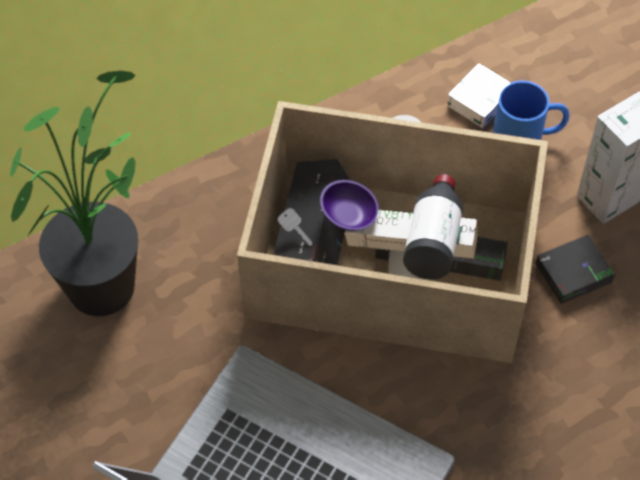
how far away is the point at (396, 322) from the camera in this shot
Measure in m. 1.84m
How far off is the point at (39, 100) from whoever took this picture? Measure in m. 3.29m
What's the range from the camera to the mug @ (526, 107)? Measure in m. 2.05m
Depth ordering question: the point at (187, 76) in front of the box @ (477, 95) relative to the camera? no
Depth to the point at (365, 147), please. Measure in m. 1.94m
What depth does the camera see the bowl @ (349, 205) at? Measure in m. 1.89m
How far is the point at (328, 110) from me, looking through this camera? Measure in m. 1.90m
What distance is there between the bowl @ (349, 205) and the key @ (292, 223)? Measure in m. 0.08m
